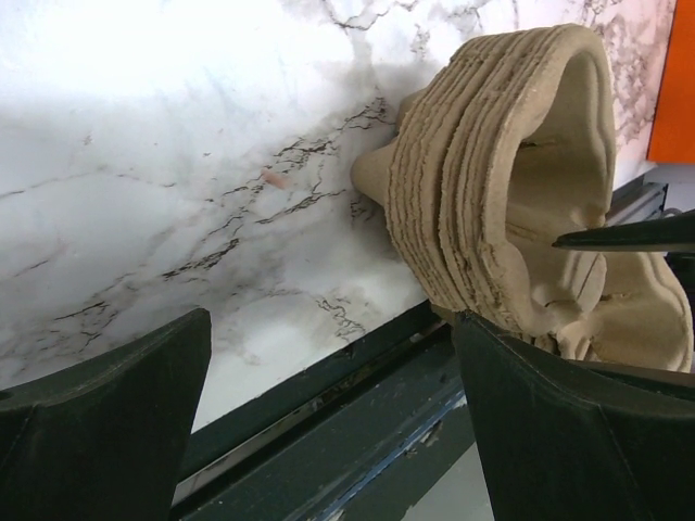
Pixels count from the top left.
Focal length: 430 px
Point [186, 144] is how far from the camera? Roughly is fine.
Roughly 141mm
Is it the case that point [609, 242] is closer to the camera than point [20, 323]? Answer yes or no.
No
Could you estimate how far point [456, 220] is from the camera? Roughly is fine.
Roughly 136mm
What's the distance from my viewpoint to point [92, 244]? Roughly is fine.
Roughly 128mm
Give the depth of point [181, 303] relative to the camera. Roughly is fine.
Roughly 152mm
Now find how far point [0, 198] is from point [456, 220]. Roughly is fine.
Roughly 128mm
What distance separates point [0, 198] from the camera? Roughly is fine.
Roughly 110mm
